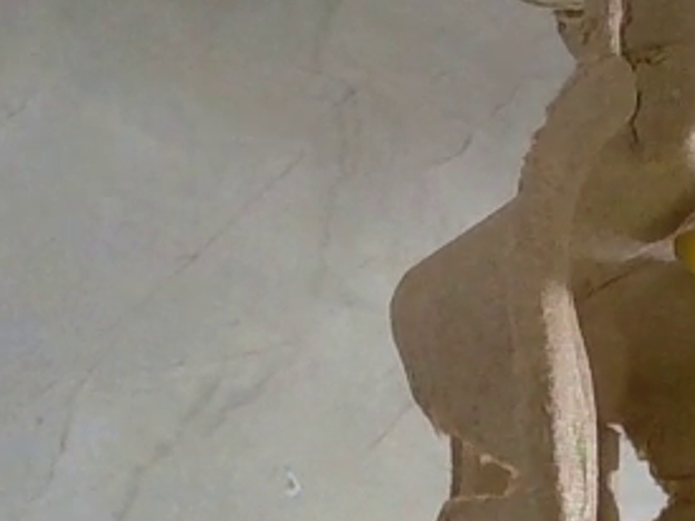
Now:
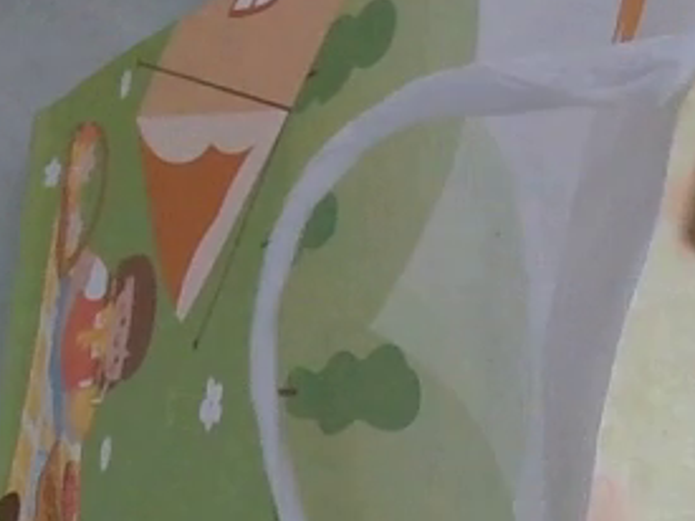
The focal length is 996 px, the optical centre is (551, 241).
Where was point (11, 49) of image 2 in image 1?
[73, 44]
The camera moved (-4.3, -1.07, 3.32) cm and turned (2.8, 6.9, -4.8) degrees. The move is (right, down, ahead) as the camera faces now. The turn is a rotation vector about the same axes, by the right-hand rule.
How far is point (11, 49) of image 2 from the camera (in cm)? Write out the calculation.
Match in image 1: (73, 44)
Lens distortion: small
Corrected for the turn = (73, 44) rotated by (-2.8, -6.9, 4.8) degrees = (-61, 36)
Parallax in x = -61 - 11 = -72 px
Pixels from centre = -61 - 551 = -612 px
Depth = (focal length * move right - pixels from centre * move ahead) / parallax = (996 * (-4.3) - (-612) * 3.32) / (-72) = (-4282.8 - (-2031.84)) / (-72) = -2250.96 / (-72) = 31.3 cm
